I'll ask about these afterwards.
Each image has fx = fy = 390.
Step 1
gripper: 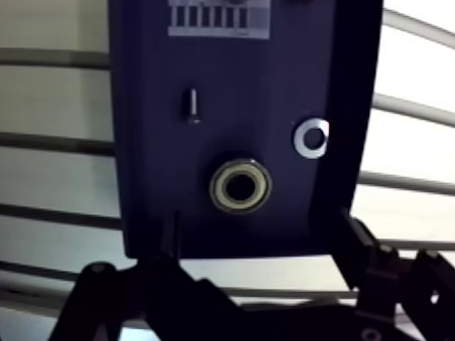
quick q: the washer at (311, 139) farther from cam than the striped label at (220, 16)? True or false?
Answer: True.
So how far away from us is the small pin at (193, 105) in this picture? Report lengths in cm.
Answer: Around 19.2 centimetres.
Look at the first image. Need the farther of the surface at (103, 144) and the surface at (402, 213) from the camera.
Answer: The surface at (402, 213).
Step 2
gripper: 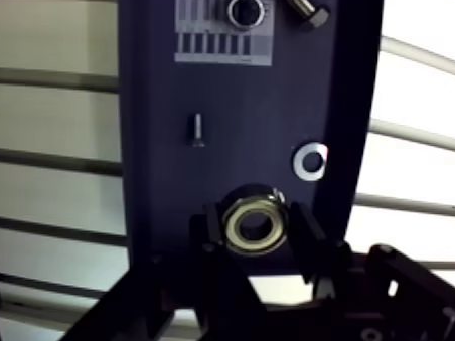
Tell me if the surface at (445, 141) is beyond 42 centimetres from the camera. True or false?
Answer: False.
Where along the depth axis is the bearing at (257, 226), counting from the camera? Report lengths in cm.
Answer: Around 18.3 centimetres.
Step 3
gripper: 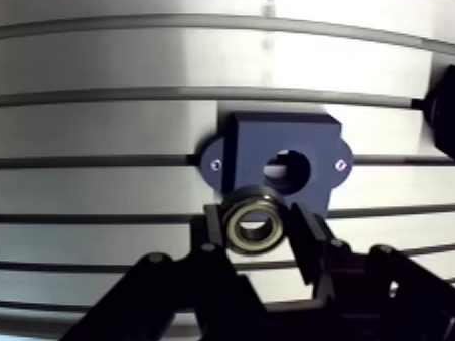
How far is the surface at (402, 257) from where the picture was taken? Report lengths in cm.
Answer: Around 13.0 centimetres.
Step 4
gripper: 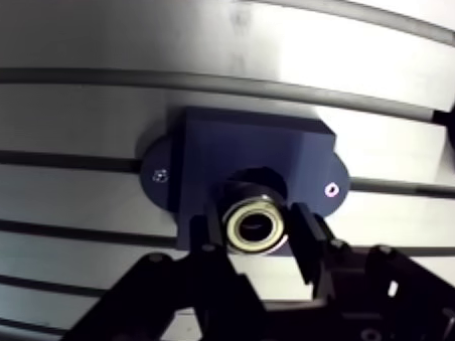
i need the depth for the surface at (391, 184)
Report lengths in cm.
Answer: Around 23.9 centimetres.
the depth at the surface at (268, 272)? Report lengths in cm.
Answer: Around 25.2 centimetres.
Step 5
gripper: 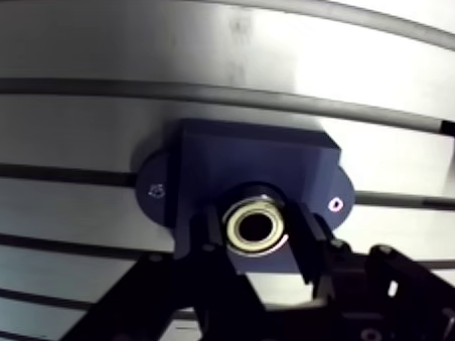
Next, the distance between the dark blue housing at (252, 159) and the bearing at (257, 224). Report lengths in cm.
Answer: Around 3.1 centimetres.
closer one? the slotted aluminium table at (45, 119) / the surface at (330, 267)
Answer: The surface at (330, 267).
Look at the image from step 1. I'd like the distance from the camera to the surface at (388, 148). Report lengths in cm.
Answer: Around 22.9 centimetres.
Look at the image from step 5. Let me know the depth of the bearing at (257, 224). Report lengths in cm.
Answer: Around 18.1 centimetres.
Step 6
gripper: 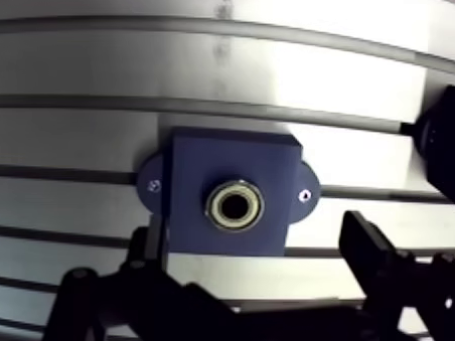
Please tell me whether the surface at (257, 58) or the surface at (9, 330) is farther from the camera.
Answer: The surface at (9, 330).
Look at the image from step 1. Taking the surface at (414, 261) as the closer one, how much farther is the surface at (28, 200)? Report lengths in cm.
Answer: Around 8.3 centimetres.
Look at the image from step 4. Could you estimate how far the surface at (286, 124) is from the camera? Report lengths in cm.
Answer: Around 19.1 centimetres.
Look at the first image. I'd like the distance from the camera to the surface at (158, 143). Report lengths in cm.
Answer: Around 20.5 centimetres.
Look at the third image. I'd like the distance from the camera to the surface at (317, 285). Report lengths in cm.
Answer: Around 13.6 centimetres.
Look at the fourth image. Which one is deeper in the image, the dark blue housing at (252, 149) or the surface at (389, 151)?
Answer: The surface at (389, 151).
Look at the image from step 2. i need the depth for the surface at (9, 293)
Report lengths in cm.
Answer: Around 24.9 centimetres.
